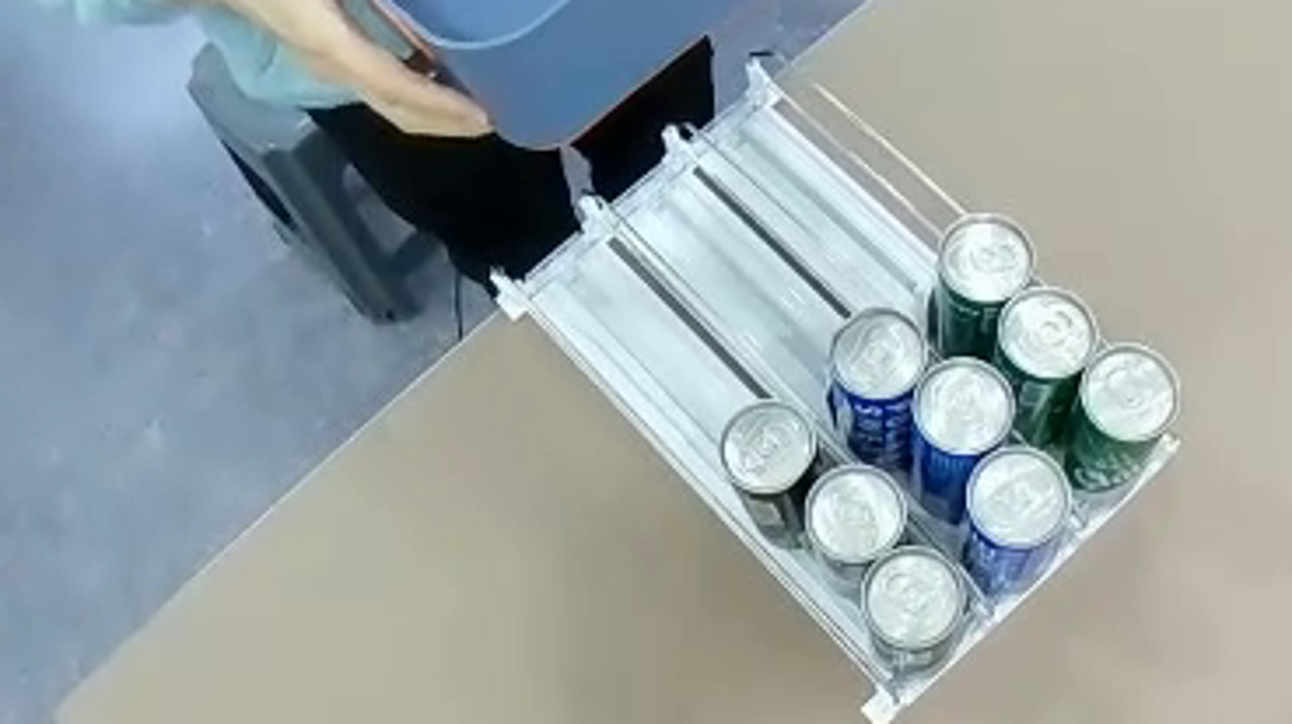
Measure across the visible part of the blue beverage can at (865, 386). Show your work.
Actual span ≈ 4.3 cm
Endpoints: (829, 380), (912, 394)
Apparent span = √((912 − 829)² + (394 − 380)²) = 84 px
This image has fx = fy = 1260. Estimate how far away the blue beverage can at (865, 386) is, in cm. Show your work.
Distance = focal length × actual span ÷ apparent span = 1260 × 4.3 ÷ 84 = 64.5 cm
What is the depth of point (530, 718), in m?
0.762
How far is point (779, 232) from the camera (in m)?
0.817
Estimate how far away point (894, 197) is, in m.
0.809
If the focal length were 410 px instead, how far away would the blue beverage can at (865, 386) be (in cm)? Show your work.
Distance = focal length × actual span ÷ apparent span = 410 × 4.3 ÷ 84 = 21.0 cm
